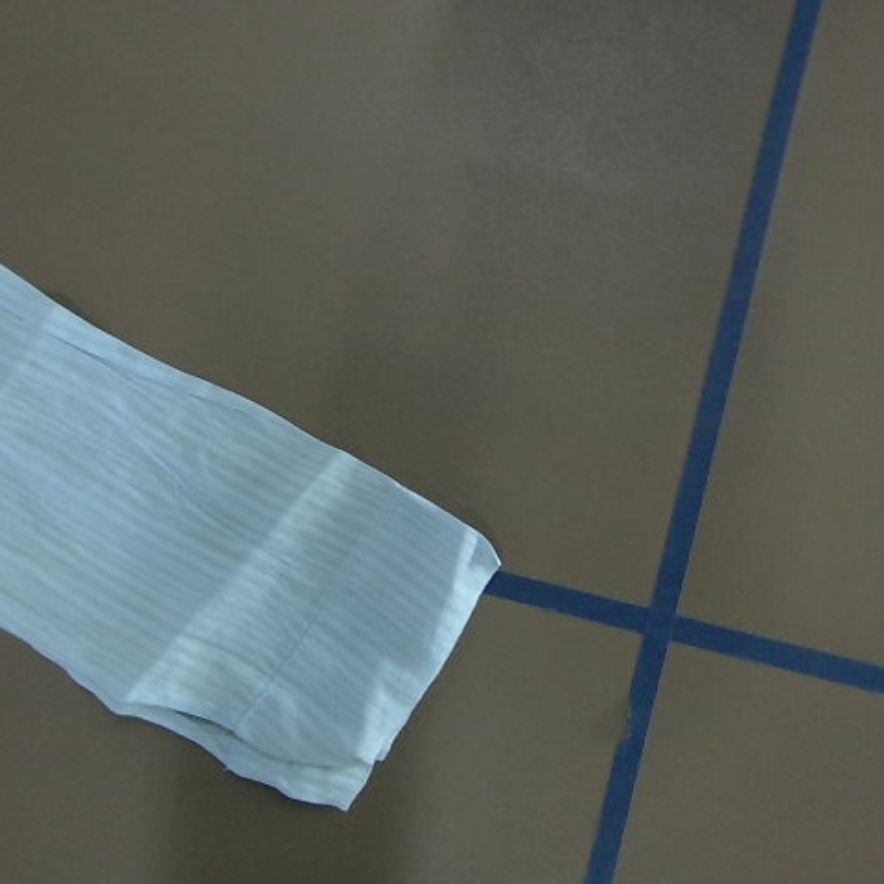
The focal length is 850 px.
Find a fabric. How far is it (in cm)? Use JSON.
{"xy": [247, 590], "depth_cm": 32.0}
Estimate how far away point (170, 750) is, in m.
0.320
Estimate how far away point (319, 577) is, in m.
0.322
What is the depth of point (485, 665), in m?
0.321
